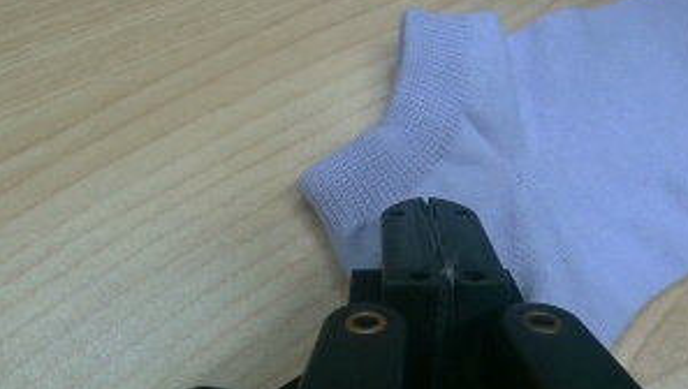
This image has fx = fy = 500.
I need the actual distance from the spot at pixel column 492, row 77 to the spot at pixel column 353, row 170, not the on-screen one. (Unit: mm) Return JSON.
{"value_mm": 49}
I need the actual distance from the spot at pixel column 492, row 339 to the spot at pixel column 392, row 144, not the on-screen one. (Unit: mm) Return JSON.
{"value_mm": 50}
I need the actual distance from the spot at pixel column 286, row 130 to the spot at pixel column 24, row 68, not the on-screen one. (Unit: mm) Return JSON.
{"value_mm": 70}
